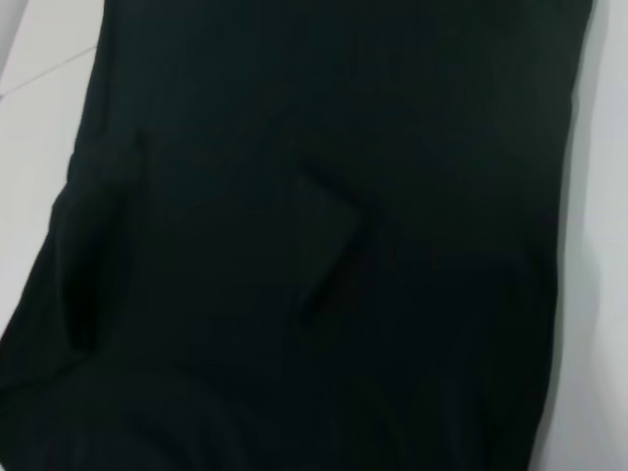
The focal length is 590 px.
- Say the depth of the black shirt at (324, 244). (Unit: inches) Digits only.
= 12.5
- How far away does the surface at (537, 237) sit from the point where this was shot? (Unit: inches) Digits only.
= 10.3
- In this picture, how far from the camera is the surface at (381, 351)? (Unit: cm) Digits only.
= 28.1
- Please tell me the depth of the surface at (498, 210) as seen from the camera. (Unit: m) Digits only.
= 0.267
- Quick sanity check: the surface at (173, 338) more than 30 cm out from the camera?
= yes
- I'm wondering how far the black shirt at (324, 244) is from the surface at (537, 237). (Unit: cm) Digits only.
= 10.9
